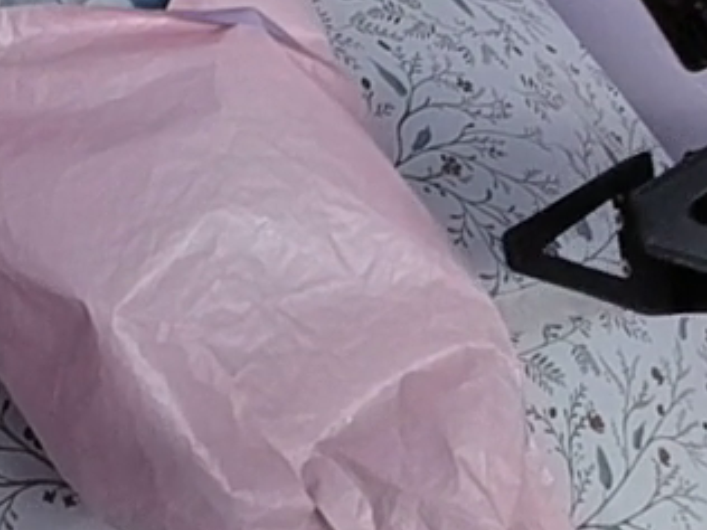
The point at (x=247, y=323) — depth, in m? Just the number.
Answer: 0.182
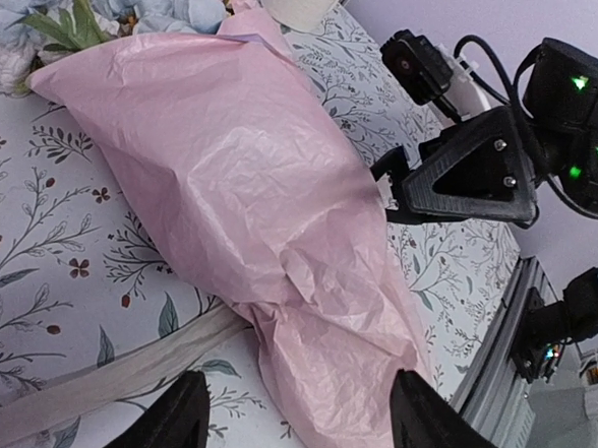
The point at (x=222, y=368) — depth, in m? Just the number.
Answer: 0.206
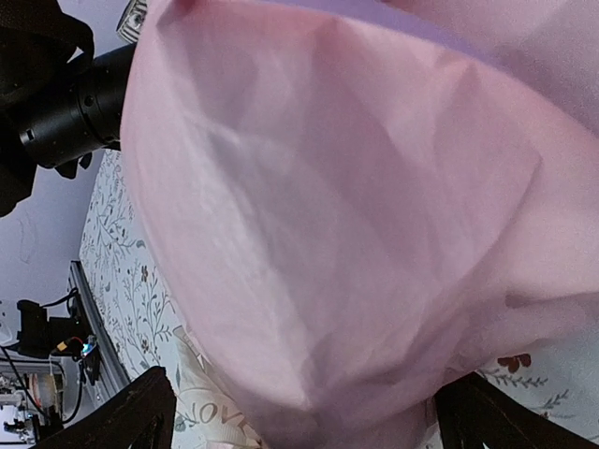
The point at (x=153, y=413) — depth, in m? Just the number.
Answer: 0.080
